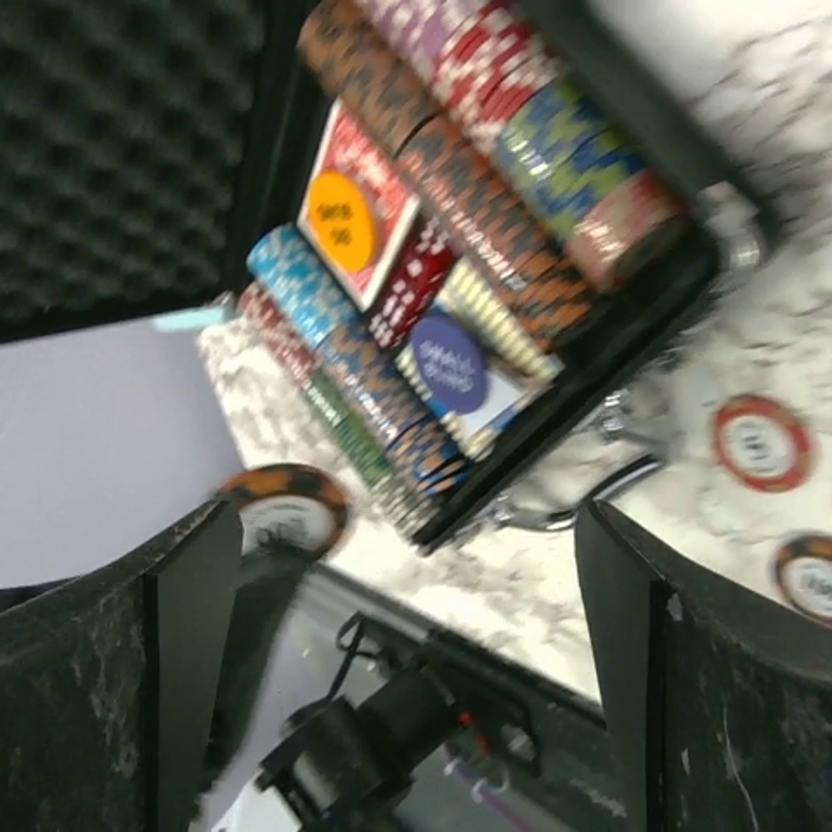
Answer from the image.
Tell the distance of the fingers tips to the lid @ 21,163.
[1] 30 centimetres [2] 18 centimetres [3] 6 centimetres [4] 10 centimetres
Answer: [1] 30 centimetres
